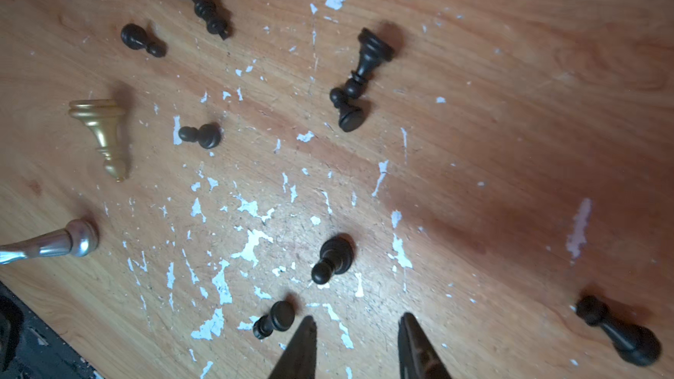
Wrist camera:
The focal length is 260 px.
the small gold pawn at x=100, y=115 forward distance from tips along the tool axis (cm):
11.6
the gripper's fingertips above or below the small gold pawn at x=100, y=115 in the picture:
below
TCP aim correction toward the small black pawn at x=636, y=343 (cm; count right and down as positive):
(12.4, 2.5)
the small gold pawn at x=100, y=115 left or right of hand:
left
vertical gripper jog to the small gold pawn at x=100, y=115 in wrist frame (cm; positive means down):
-4.6
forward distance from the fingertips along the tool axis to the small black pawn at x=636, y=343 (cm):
1.2
